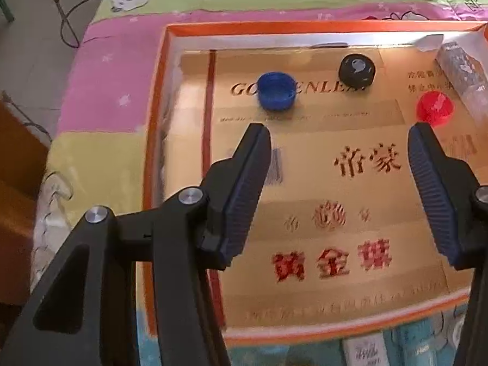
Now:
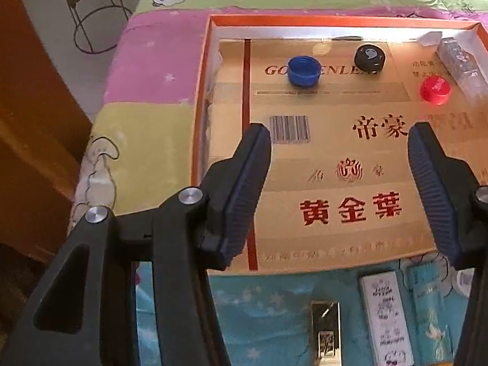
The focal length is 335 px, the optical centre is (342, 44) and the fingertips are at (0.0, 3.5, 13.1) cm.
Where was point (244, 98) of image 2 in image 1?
[205, 127]
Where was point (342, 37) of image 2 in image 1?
[324, 44]
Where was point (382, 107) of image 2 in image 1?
[370, 134]
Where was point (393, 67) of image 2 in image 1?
[385, 81]
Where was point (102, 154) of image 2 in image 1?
[55, 193]
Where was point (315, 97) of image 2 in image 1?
[291, 123]
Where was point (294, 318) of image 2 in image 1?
out of view
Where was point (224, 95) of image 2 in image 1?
[182, 124]
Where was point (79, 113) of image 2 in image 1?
[34, 144]
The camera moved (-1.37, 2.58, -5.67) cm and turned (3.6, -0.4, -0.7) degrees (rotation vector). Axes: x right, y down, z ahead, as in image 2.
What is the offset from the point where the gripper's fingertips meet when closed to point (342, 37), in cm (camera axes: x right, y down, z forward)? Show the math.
Same point in image 1: (324, 44)
Lens distortion: small
Corrected for the turn = (324, 44) rotated by (-3.6, 0.4, 0.7) degrees = (326, 65)
Disparity in y = 65 - 37 = 28 px
Pixels from centre = 65 - 44 = 21 px
Depth = (focal length × move down - pixels from centre × move ahead) / disparity = (335 × 2.58 - 21 × (-5.67)) / 28 = (864.3 - (-119.07)) / 28 = 983.37 / 28 = 35.1 cm
Right of the camera = (x - centre x) × depth / focal length = (342 - 342) × 35.1 / 335 = 0.0 cm
Down from the camera = (y - centre y) × depth / focal length = (37 - 44) × 35.1 / 335 = -0.7 cm
Offset = (right, down, depth) - fingertips = (0.0, -0.7, 35.1) - (0.0, 3.5, 13.1) = (0.0, -4.2, 22.0) cm
Between the fingers? no
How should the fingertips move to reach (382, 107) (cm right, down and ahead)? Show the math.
Same point in image 1: (370, 134)
Lens distortion: small
Corrected for the turn = (370, 134) rotated by (-3.6, 0.4, 0.7) degrees = (372, 157)
Disparity in y = 157 - 107 = 50 px
Pixels from centre = 157 - 44 = 113 px
Depth = (focal length × move down - pixels from centre × move ahead) / disparity = (335 × 2.58 - 113 × (-5.67)) / 50 = (864.3 - (-640.71)) / 50 = 1505.01 / 50 = 30.1 cm
Right of the camera ≈ 3.7 cm
Down from the camera ≈ 5.8 cm
Offset = (right, down, depth) - fingertips = (3.7, 5.8, 30.1) - (0.0, 3.5, 13.1) = (3.7, 2.3, 17.0) cm
Between the fingers? no
